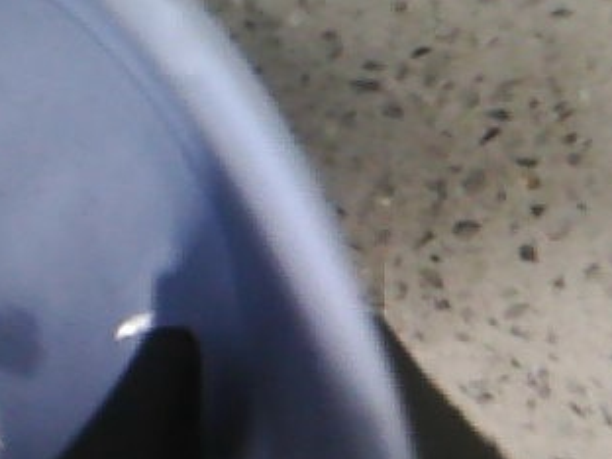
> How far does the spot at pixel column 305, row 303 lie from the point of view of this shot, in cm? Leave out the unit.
12
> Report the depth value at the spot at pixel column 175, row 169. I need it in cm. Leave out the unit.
13
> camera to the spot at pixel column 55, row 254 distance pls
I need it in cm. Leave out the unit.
14
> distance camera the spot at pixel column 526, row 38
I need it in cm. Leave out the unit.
13
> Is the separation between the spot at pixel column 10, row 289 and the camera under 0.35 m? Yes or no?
Yes
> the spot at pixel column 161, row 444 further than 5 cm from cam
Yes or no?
Yes
